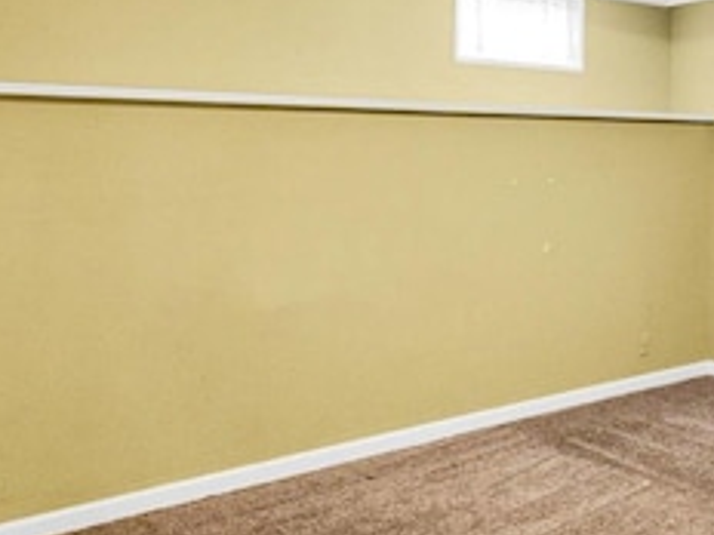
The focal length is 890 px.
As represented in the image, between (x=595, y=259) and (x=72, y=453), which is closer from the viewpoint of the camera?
(x=72, y=453)

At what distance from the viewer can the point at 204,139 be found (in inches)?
149

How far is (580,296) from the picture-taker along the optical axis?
485 cm

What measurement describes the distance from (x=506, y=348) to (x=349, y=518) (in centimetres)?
139

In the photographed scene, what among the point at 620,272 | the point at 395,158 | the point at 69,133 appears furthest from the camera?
the point at 620,272

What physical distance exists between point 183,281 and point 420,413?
132 centimetres

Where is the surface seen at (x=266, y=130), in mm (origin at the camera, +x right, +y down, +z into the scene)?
(-356, -591, 3896)

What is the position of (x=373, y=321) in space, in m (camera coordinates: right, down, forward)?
(0.11, 0.23, 4.25)

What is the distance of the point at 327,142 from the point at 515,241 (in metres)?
1.18

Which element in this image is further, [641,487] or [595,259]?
[595,259]

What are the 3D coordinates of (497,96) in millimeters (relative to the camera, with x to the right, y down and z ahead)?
(783, -953, 4853)

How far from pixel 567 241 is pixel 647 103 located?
4.13 feet

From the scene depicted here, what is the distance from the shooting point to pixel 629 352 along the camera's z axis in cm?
506

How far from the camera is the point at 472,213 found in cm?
444

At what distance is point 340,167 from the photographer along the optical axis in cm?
408

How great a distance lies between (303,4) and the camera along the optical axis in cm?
428

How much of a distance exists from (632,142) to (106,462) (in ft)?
10.1

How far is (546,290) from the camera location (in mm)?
4730

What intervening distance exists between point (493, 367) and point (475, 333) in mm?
221

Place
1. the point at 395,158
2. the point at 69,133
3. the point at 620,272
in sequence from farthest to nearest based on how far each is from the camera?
the point at 620,272
the point at 395,158
the point at 69,133

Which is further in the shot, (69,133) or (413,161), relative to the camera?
(413,161)

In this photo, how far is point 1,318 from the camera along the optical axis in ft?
11.6

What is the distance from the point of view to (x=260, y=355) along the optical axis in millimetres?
3999
